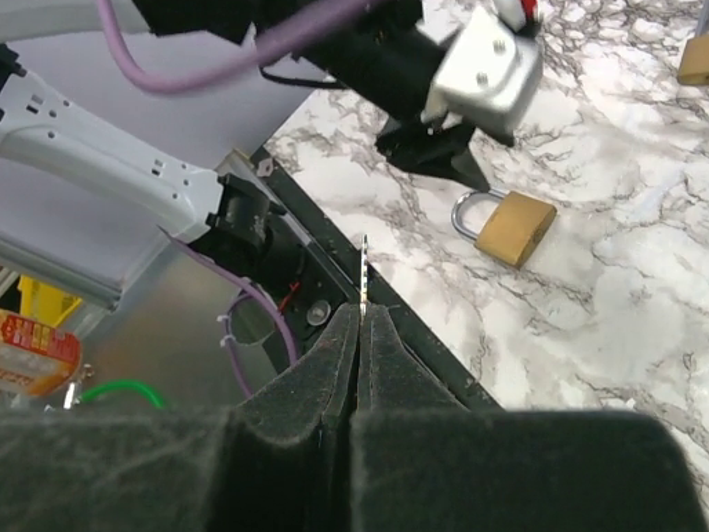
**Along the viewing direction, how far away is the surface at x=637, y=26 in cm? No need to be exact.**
About 52 centimeters

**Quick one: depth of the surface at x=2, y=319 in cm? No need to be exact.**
About 76 centimeters

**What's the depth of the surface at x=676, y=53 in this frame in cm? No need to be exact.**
About 49 centimeters

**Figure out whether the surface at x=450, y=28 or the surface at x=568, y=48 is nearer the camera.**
The surface at x=568, y=48

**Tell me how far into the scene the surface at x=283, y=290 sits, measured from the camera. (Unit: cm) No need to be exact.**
About 63 centimeters

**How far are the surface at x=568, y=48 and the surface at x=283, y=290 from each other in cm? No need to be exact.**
About 41 centimeters

